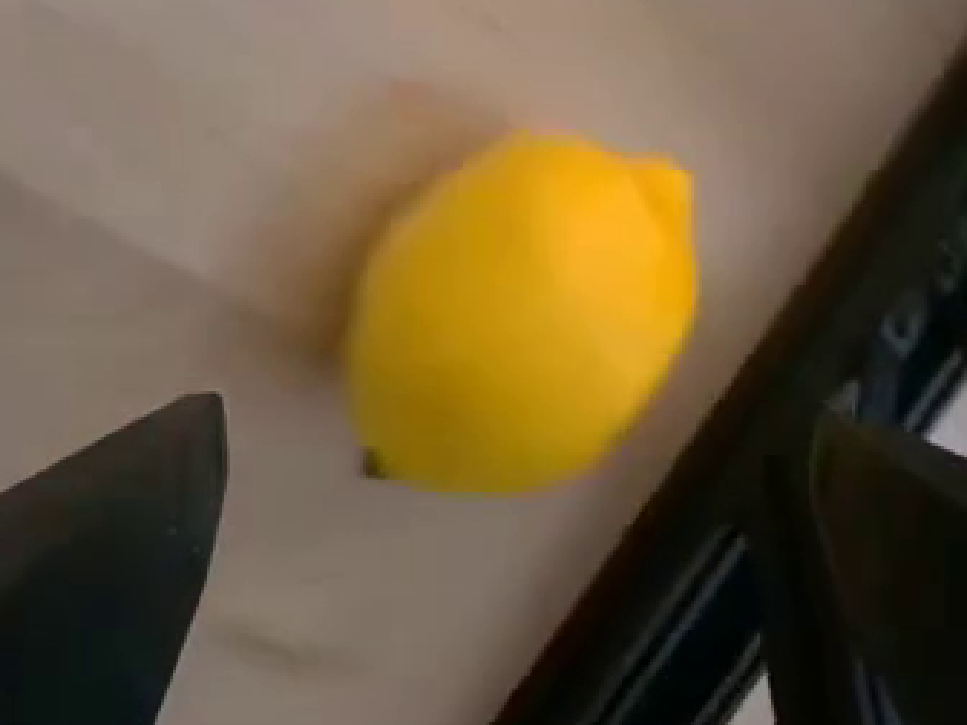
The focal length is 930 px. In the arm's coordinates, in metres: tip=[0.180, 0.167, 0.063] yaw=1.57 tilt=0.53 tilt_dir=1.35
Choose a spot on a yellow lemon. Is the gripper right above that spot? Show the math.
Yellow lemon: at (530, 277)
Spot straight below the gripper: (285, 204)
Gap right in the picture ≈ 0.027 m
Gap up in the picture ≈ -0.004 m
Picture right, in the arm's axes = (cos(yaw), sin(yaw)) = (cos(1.57), sin(1.57)) = (0.001, 1.000)
Picture up, in the arm's axes = (-sin(yaw), cos(yaw)) = (-1.000, 0.001)
Move = gap right * picture right + gap up * picture up = 0.027 * (0.001, 1.000) + (-0.004) * (-1.000, 0.001) = (0.004, 0.027) m
Target = tip + move = (0.180, 0.167) + (0.004, 0.027) = (0.184, 0.194) m
Distance to move = sqrt(0.004^2 + 0.027^2) = 0.027 m
Lined up (within 0.02 m)? 0.027 >= 0.02, so no
